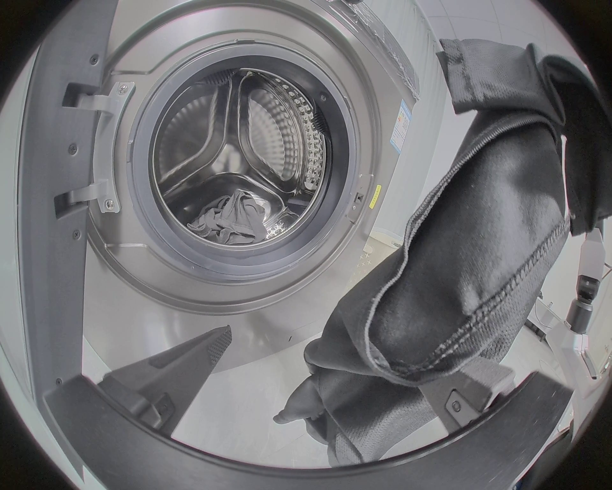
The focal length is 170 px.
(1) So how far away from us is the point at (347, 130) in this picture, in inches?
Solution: Estimated at 9.2 inches.
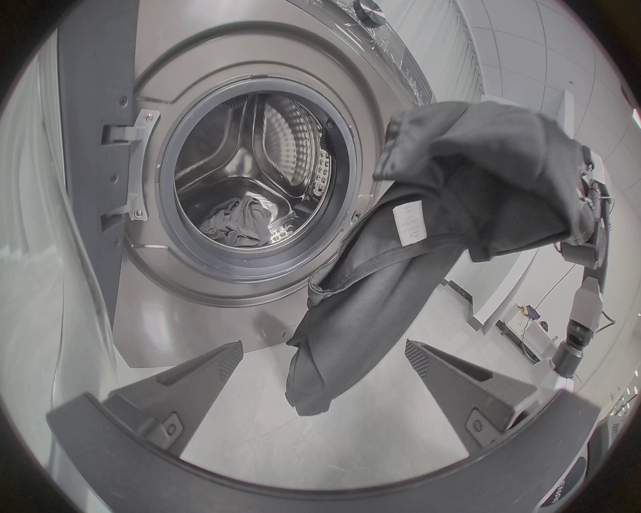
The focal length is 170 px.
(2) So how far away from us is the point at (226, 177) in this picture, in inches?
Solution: Estimated at 17.0 inches.
